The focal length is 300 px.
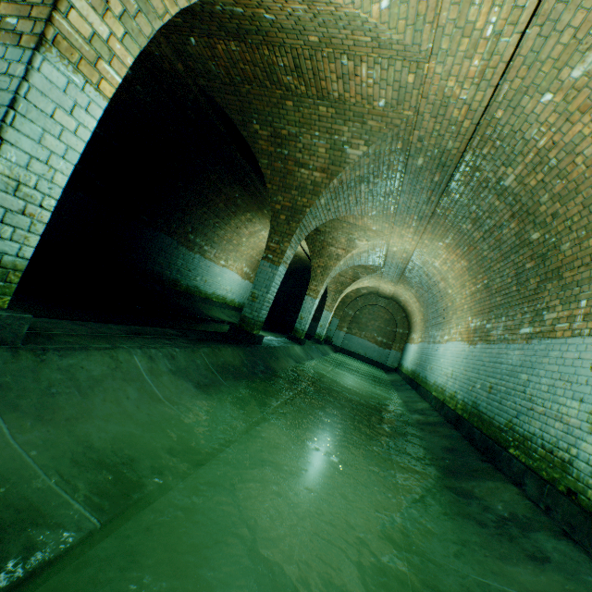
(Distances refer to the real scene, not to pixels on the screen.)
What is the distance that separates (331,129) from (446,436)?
5.88 m

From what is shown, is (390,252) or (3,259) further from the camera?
(390,252)

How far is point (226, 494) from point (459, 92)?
4.99 meters

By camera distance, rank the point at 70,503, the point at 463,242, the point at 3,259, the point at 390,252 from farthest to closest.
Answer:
1. the point at 390,252
2. the point at 463,242
3. the point at 3,259
4. the point at 70,503

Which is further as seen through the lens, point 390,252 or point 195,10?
point 390,252

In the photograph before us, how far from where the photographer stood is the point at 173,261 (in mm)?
10711

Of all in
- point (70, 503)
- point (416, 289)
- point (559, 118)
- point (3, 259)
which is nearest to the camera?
point (70, 503)

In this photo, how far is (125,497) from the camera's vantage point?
1622mm

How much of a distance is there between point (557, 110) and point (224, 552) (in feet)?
16.9

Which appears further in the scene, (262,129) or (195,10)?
(262,129)

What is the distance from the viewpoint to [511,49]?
3.04 m

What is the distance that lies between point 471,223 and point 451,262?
87.7 inches

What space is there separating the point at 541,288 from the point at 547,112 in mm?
2460

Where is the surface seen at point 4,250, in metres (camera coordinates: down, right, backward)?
(-0.30, -1.89, -1.92)

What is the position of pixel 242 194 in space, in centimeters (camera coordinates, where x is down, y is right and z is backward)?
(-362, -190, -1058)

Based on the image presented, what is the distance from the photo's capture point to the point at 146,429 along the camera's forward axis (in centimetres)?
228

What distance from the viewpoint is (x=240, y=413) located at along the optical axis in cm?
335

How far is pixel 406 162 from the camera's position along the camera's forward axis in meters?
5.58

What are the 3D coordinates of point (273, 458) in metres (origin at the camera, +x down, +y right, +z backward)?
(1.61, -0.22, -2.93)

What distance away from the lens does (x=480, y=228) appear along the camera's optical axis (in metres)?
6.06

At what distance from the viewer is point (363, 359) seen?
20234mm

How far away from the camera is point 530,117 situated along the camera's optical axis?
3.62 m

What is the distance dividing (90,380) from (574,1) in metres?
5.17
